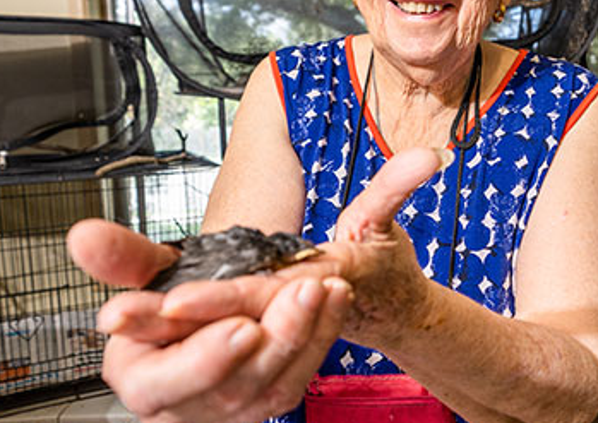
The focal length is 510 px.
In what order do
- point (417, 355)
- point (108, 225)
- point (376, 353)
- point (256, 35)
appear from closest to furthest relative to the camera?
point (108, 225) → point (417, 355) → point (376, 353) → point (256, 35)

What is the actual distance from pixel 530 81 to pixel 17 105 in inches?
46.2

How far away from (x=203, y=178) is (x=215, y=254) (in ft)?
3.91

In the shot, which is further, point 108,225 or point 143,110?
point 143,110

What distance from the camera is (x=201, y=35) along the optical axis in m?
1.26

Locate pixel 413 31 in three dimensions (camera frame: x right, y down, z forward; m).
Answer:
(0.14, -0.22, 0.60)

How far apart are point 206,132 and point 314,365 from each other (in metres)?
1.47

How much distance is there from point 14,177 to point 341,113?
0.89 m

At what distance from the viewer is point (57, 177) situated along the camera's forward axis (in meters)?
1.23

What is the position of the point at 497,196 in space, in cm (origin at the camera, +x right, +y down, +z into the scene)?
(25, -2, 62)

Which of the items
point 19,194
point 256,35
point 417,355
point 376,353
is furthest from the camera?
point 19,194

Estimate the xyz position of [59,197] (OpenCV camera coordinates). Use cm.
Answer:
(-72, -5, 166)

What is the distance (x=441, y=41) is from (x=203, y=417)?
0.48 metres

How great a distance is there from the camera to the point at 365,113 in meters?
0.68

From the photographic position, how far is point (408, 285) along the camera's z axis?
0.40m

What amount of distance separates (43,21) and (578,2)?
4.27 feet

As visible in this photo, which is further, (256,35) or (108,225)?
(256,35)

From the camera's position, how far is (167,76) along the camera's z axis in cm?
166

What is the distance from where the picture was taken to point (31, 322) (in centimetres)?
156

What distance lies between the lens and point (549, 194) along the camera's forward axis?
0.59m

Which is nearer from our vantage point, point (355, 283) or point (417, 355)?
point (355, 283)

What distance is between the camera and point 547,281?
0.56 metres

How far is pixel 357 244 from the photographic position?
0.38 meters
